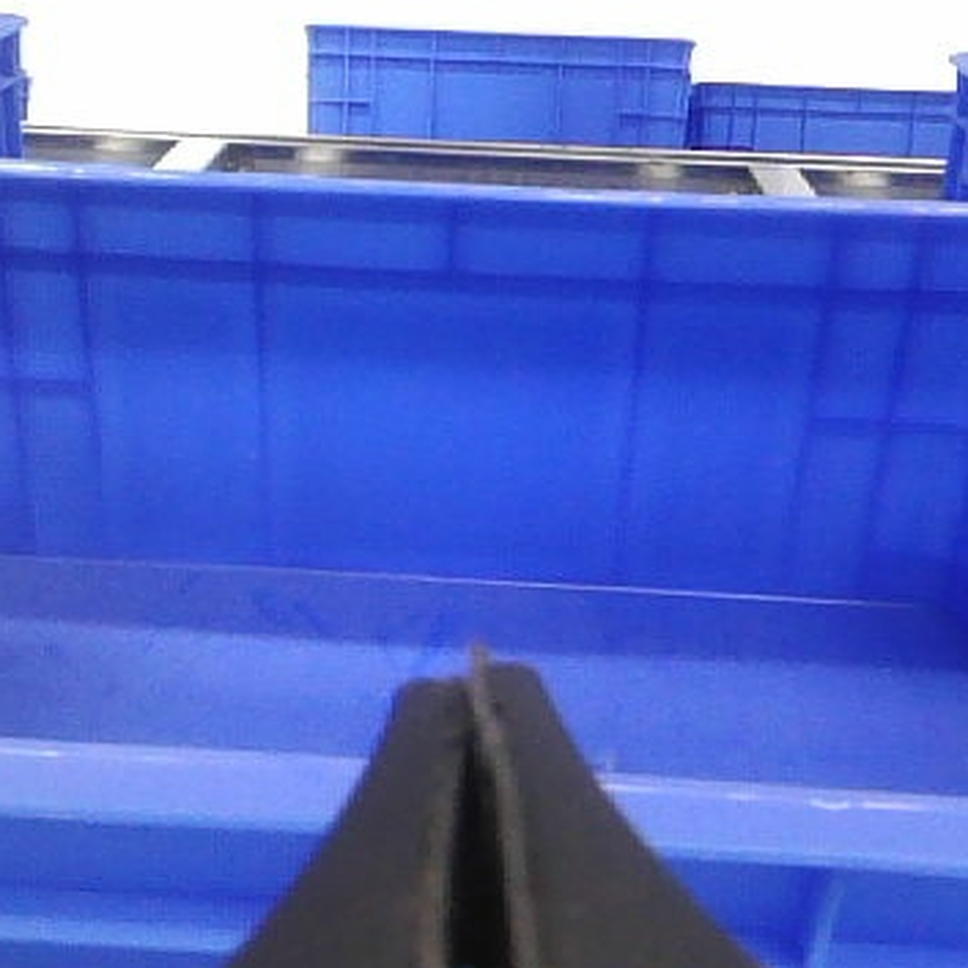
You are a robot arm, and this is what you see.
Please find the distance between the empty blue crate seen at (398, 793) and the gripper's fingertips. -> around 0.027 m
